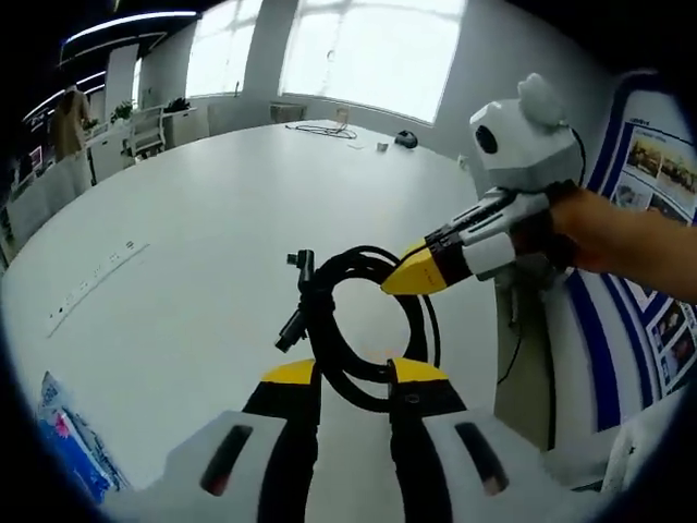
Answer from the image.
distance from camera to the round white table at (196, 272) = 26.3 centimeters.
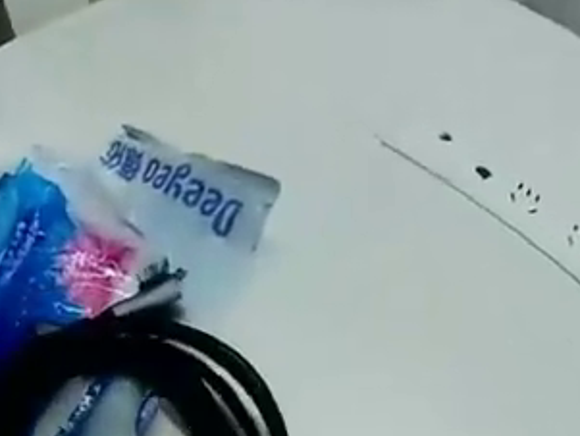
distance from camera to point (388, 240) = 18.2 centimeters.
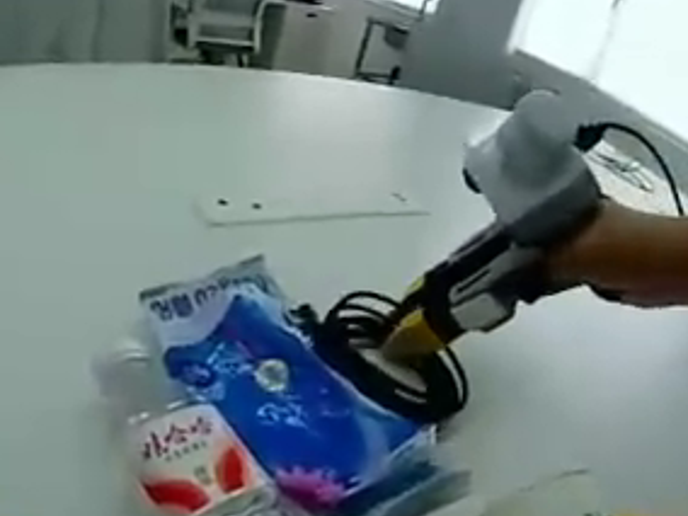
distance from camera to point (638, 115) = 219.7 centimeters.
